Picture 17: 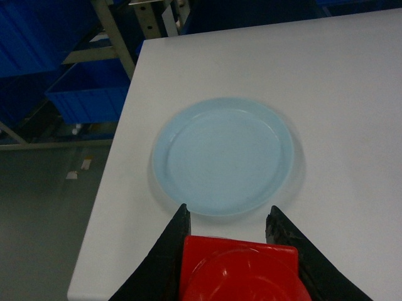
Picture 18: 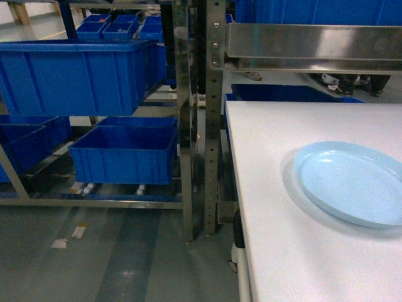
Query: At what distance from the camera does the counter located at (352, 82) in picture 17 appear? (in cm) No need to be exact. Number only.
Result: 38
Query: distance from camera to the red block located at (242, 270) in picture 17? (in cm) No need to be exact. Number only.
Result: 6
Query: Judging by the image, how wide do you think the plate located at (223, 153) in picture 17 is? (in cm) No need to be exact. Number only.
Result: 18
